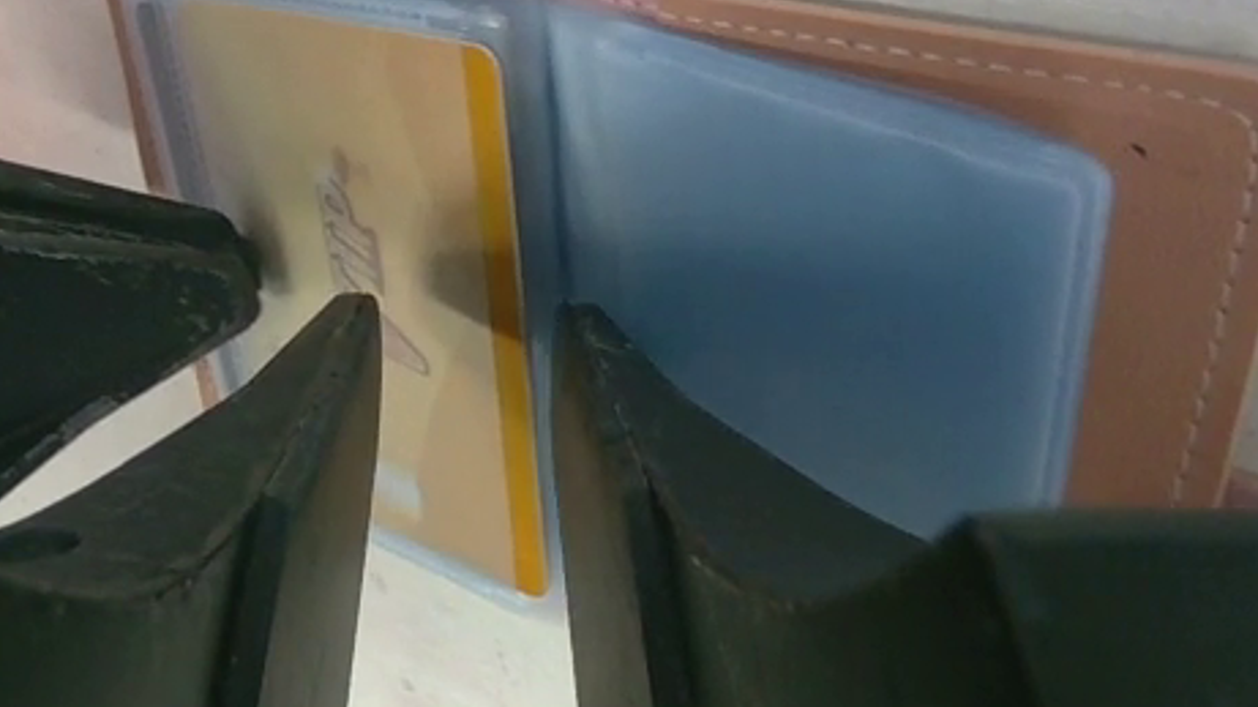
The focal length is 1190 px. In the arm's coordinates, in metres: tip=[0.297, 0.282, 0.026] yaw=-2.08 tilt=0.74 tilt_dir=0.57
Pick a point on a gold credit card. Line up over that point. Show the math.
Gold credit card: at (345, 113)
Going straight down, the gripper lands at: (491, 299)
Gap right in the image ≈ -0.025 m
Gap up in the image ≈ 0.018 m
Image right, in the arm's axes = (cos(yaw), sin(yaw)) = (cos(-2.08), sin(-2.08)) = (-0.487, -0.873)
Image up, in the arm's axes = (-sin(yaw), cos(yaw)) = (0.873, -0.487)
Move = gap right × image right + gap up × image up = -0.025 × (-0.487, -0.873) + 0.018 × (0.873, -0.487) = (0.028, 0.013) m
New position = tip + move = (0.297, 0.282) + (0.028, 0.013) = (0.325, 0.295) m
Distance to move = √(0.028² + 0.013²) = 0.031 m
Lined up before moving (within 0.02 m)? 0.031 ≥ 0.02, so no
